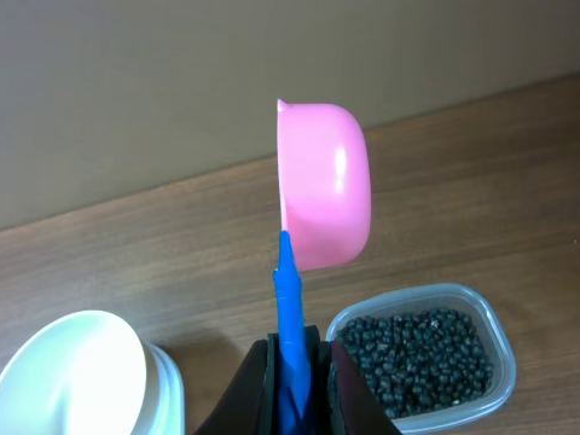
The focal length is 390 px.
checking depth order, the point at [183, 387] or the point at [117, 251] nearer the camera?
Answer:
The point at [183, 387] sits closer.
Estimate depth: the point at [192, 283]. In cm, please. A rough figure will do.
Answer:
Estimated at 52 cm.
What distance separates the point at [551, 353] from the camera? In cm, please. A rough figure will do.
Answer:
That's 39 cm.
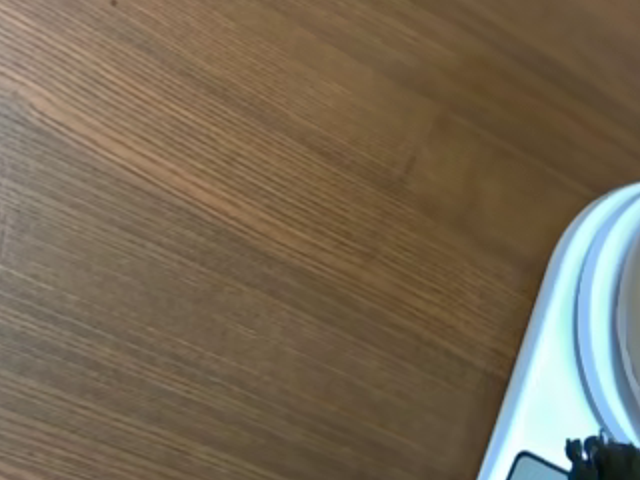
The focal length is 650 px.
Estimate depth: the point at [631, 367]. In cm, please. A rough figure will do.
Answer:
Estimated at 26 cm.
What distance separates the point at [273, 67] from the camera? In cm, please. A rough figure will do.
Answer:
That's 29 cm.
